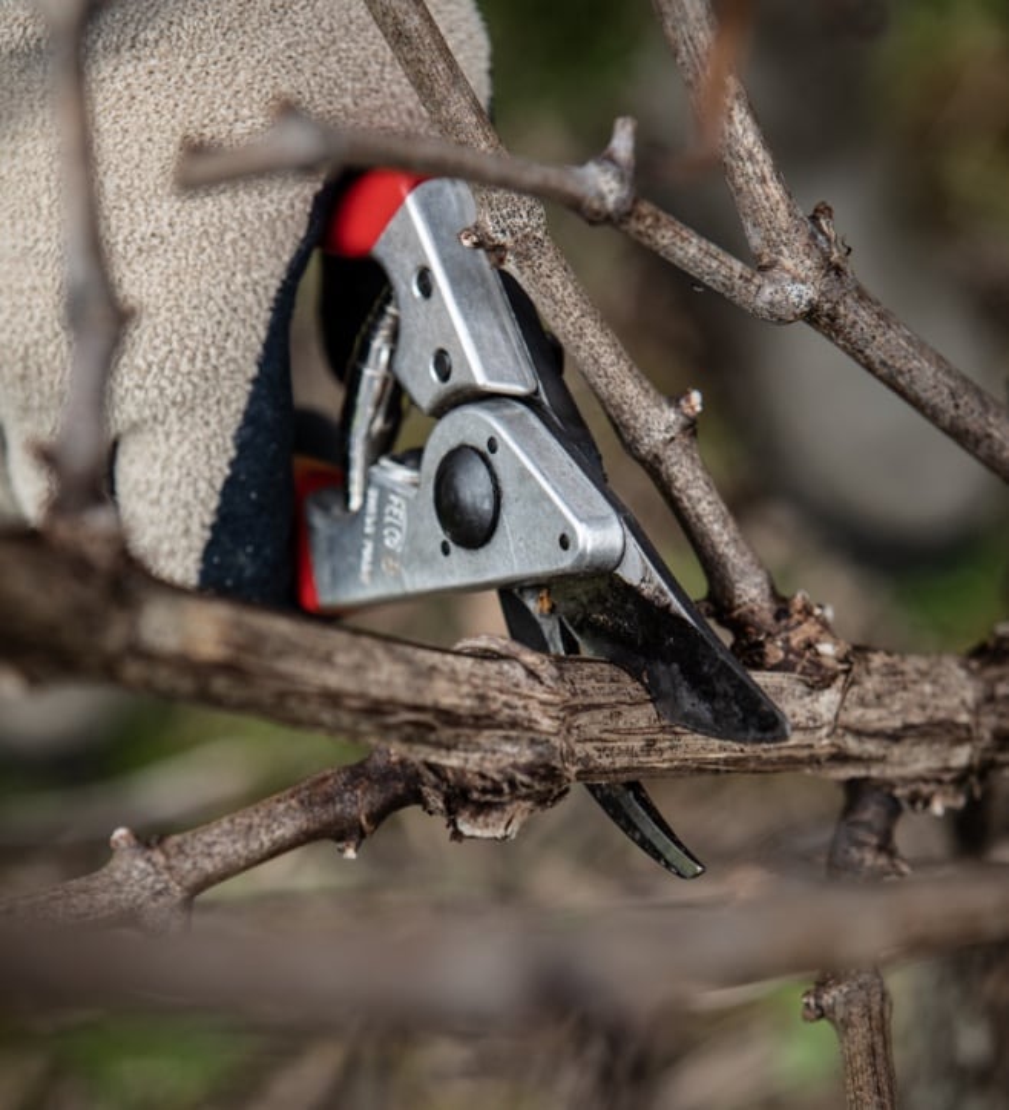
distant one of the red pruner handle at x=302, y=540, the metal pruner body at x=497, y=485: The red pruner handle.
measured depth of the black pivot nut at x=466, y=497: 34.8 cm.
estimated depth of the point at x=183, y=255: 36.0 cm.
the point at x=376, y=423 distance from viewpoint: 38.1 cm.
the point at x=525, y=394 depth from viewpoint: 34.7 cm.
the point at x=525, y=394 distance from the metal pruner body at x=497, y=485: 1.7 cm.
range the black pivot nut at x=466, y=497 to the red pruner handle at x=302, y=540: 6.0 cm.
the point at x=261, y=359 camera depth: 37.1 cm.
